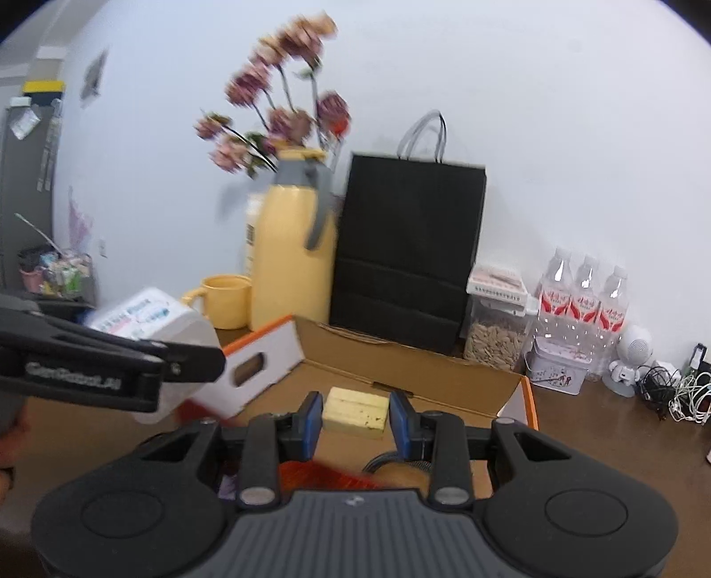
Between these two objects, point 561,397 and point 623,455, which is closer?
point 623,455

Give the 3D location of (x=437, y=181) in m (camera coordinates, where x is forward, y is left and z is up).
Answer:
(0.503, -0.134, 0.230)

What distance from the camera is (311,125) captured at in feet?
1.640

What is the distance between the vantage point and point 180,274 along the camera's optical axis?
1009 mm

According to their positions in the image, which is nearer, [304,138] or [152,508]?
[152,508]

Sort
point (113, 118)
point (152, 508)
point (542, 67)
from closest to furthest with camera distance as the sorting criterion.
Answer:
point (152, 508) < point (542, 67) < point (113, 118)

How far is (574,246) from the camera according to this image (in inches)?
20.55

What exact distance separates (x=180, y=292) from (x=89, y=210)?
38.31 inches

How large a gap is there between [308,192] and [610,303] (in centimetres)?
56.6

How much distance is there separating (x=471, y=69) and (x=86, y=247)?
1940mm

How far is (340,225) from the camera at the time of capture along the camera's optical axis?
60.2cm

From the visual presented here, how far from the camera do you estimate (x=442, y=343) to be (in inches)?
22.30

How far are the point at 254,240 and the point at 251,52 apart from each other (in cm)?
65.8

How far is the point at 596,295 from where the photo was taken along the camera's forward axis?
49.5 centimetres

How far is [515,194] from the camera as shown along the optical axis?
0.546 meters

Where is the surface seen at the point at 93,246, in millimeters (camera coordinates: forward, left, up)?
(1307, 1388, 394)

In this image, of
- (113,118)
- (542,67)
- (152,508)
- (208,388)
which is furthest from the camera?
(113,118)

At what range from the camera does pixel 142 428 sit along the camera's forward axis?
296 mm

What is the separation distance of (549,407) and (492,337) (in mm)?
151

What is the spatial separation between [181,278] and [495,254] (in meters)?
0.966

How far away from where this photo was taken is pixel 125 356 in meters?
0.107

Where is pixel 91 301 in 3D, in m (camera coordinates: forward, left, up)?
(1.410, 1.480, 0.106)

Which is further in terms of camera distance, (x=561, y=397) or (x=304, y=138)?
(x=304, y=138)
